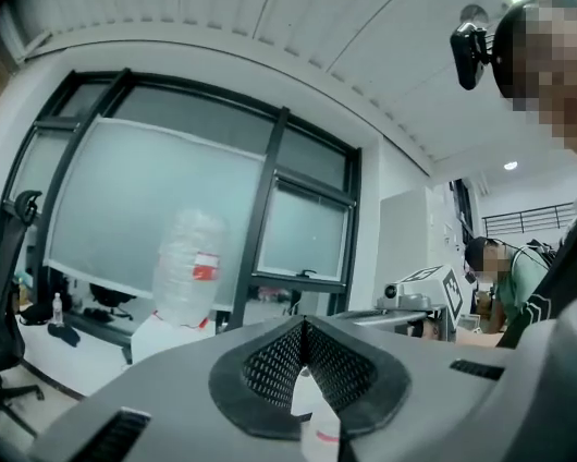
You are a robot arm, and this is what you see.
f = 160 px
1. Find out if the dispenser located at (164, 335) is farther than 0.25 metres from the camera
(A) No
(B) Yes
(B) Yes
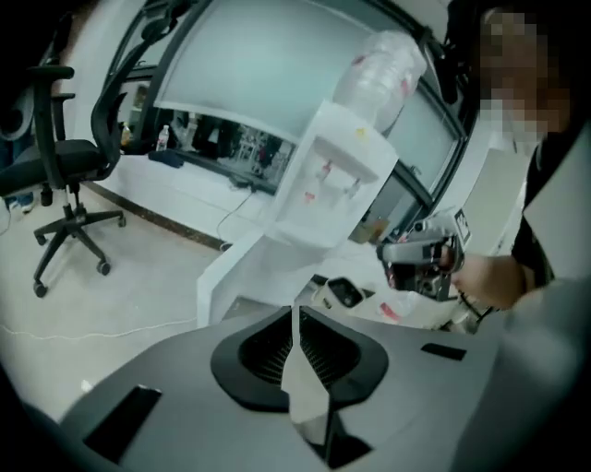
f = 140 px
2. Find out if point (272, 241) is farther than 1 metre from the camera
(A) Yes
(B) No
(B) No
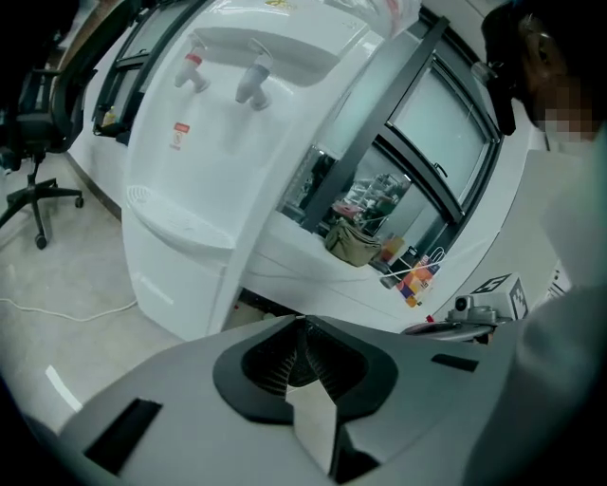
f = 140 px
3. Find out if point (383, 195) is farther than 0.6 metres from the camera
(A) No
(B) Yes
(B) Yes
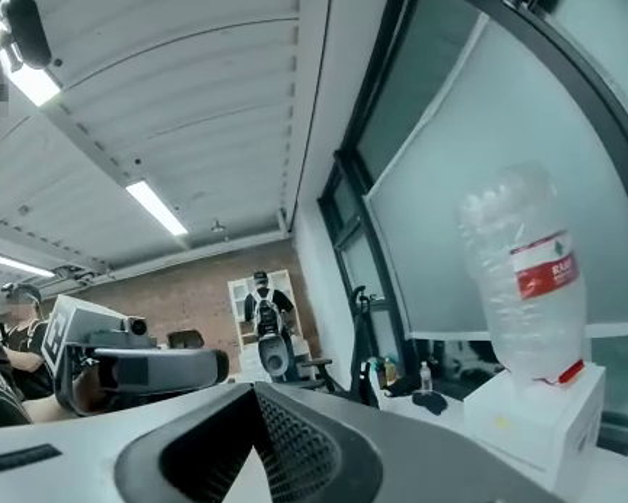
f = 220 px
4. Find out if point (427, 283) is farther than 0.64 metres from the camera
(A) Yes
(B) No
(A) Yes
